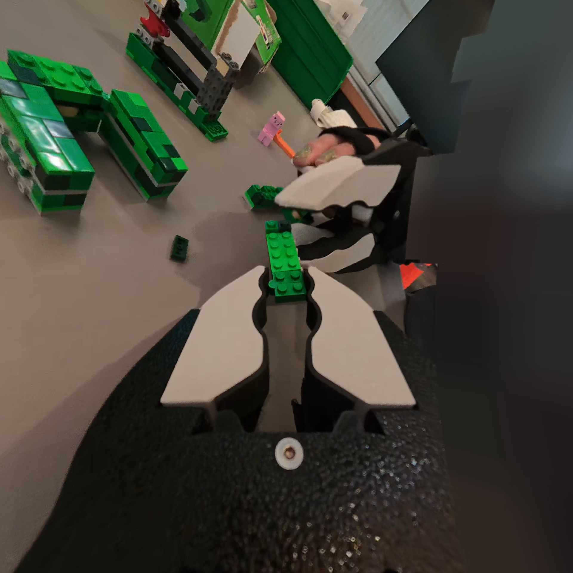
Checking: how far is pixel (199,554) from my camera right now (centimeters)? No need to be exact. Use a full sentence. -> The distance from the camera to pixel (199,554) is 4 cm.
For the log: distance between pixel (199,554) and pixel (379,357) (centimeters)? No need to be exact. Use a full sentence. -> Pixel (199,554) and pixel (379,357) sit about 6 cm from each other.
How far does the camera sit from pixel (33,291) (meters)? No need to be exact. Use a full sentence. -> The depth of pixel (33,291) is 0.10 m.
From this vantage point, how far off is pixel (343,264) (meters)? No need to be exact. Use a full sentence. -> The camera sees pixel (343,264) at a depth of 0.19 m.
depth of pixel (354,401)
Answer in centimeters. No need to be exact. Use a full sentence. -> Pixel (354,401) sits 6 cm from the camera.
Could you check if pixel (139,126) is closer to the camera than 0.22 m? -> yes
